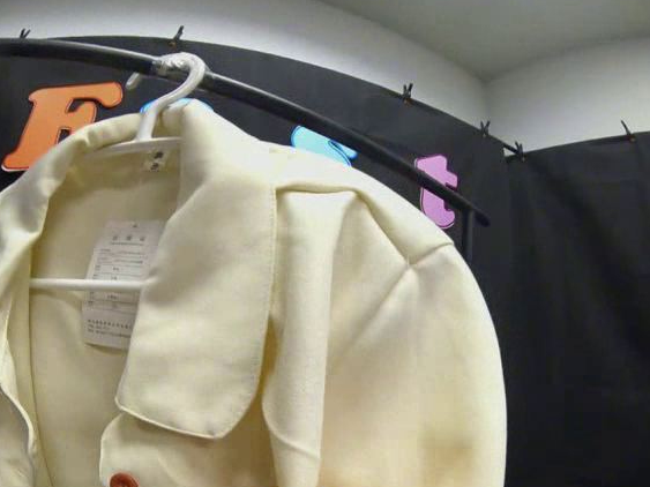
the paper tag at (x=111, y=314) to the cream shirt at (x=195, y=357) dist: 8cm
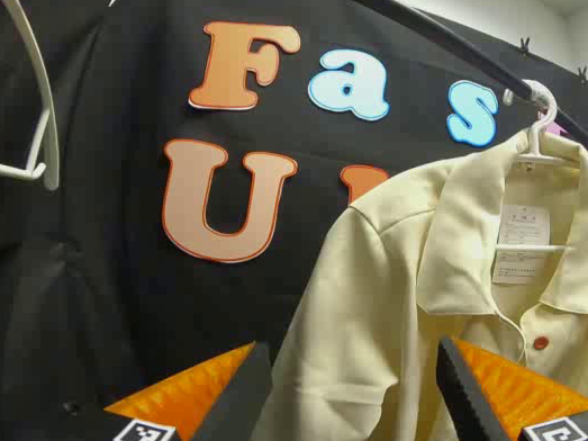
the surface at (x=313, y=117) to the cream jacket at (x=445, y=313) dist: 73cm
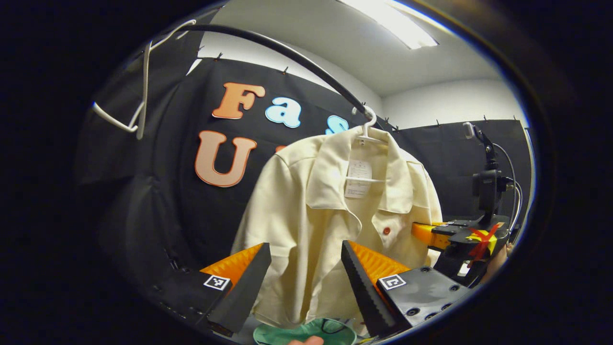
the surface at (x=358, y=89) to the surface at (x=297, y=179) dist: 224cm
